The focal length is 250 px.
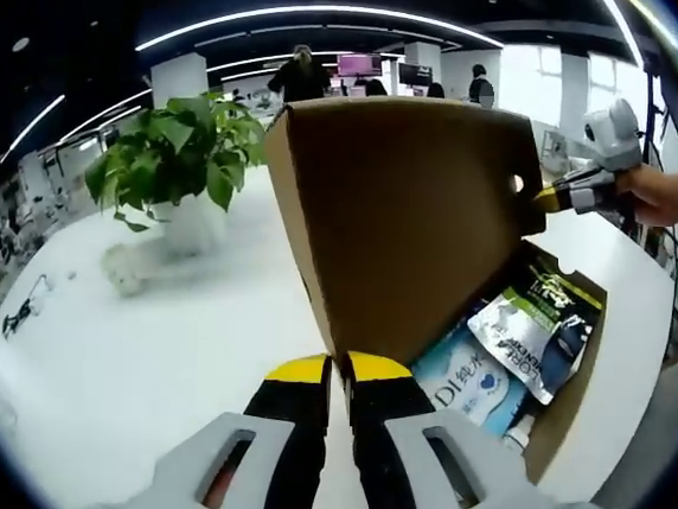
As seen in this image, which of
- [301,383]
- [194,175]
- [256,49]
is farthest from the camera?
[256,49]

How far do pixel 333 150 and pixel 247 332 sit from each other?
27.1 centimetres

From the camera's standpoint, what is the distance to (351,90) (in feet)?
9.484

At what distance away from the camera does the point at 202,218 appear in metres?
0.404

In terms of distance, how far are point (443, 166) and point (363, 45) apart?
7085mm

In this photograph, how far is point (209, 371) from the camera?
0.244m

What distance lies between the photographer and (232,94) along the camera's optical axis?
4.882 meters

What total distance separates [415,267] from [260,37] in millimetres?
5976

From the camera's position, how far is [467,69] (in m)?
4.439

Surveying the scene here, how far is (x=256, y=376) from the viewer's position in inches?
9.60

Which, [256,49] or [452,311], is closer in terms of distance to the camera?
[452,311]

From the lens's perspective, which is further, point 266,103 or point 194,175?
point 266,103

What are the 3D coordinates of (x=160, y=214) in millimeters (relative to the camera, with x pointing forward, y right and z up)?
(343, -303, 65)

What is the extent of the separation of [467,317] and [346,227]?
173 mm

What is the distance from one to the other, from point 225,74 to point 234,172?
21.470 ft

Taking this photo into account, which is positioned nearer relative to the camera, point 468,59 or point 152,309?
point 152,309

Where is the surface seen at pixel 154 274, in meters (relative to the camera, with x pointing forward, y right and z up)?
(0.392, -0.359, -0.043)

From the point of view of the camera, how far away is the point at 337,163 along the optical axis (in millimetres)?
97

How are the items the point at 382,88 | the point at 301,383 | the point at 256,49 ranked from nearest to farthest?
1. the point at 301,383
2. the point at 382,88
3. the point at 256,49

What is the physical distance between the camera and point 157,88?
3202mm

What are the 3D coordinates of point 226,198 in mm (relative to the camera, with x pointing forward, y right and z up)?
(327, -160, 78)

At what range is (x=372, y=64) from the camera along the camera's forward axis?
8.688 feet

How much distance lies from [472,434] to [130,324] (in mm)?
449
